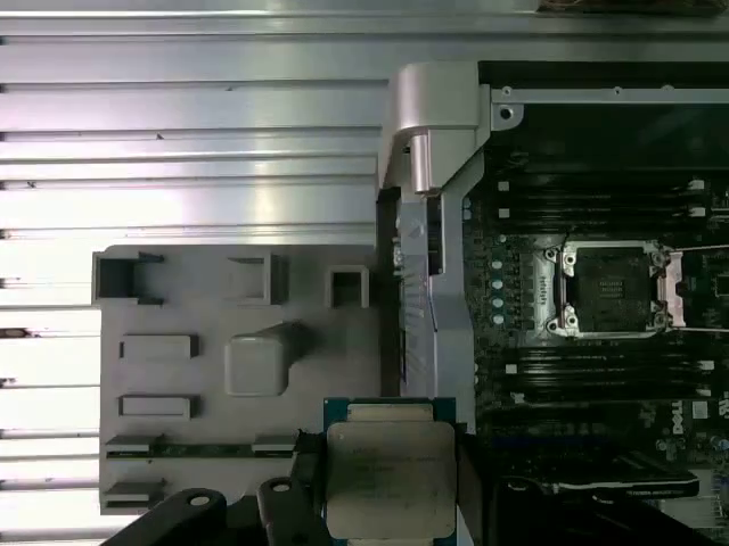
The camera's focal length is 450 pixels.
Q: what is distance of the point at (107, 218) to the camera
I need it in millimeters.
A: 362
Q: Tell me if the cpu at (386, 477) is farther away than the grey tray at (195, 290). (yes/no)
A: No
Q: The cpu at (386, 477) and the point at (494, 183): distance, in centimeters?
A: 25
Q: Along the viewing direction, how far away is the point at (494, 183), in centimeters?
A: 34
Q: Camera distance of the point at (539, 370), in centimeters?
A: 34
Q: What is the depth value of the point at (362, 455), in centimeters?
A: 15
